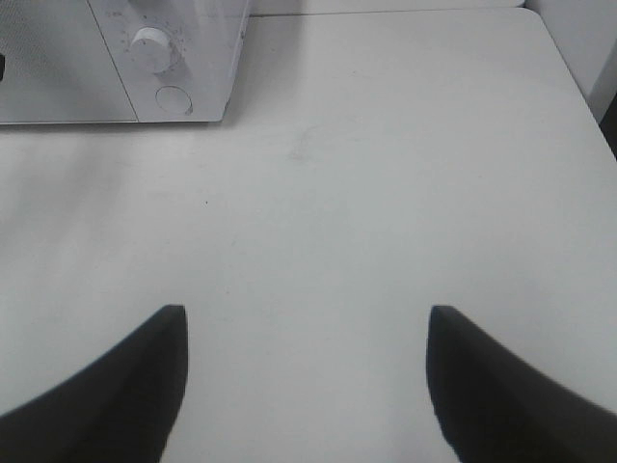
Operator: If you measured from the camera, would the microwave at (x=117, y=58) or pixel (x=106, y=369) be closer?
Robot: pixel (x=106, y=369)
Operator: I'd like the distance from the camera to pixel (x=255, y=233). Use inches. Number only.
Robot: 17.4
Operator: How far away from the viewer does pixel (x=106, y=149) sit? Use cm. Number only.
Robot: 52.6
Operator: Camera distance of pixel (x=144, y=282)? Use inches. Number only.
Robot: 16.4
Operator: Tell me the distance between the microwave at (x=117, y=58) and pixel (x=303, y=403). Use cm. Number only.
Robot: 35.6
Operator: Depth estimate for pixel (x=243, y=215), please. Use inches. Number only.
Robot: 18.0
